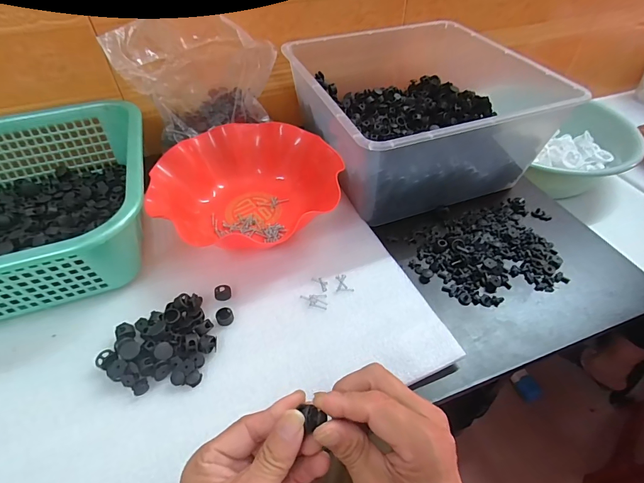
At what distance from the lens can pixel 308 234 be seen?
45.0 centimetres

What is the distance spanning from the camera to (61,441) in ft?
0.98

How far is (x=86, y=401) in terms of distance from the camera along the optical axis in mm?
318

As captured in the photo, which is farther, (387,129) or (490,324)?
(387,129)

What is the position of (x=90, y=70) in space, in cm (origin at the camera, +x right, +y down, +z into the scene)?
(-30.8, -22.8, 48.4)

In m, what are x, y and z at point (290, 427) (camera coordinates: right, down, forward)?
(-0.020, 0.120, 0.234)

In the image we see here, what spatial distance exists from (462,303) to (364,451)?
0.720ft

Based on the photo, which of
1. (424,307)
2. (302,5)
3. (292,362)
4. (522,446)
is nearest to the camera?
(292,362)

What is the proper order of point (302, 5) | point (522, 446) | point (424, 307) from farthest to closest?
point (522, 446) > point (302, 5) > point (424, 307)

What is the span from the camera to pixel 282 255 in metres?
0.43

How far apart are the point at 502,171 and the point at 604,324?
0.21 m

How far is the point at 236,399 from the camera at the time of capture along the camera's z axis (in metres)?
0.32

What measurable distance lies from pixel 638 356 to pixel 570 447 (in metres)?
0.32

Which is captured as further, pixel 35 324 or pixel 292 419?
pixel 35 324

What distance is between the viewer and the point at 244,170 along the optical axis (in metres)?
0.51

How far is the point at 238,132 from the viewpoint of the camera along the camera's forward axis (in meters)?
0.51

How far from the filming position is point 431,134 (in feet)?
1.19

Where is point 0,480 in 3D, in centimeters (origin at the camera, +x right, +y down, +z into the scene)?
(-24.7, 18.4, 27.9)

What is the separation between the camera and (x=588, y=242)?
46.0cm

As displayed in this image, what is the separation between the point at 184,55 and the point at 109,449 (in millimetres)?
472

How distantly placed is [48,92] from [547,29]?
97.3cm

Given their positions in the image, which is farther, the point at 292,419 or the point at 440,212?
the point at 440,212

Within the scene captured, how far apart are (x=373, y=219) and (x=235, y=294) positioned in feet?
0.64
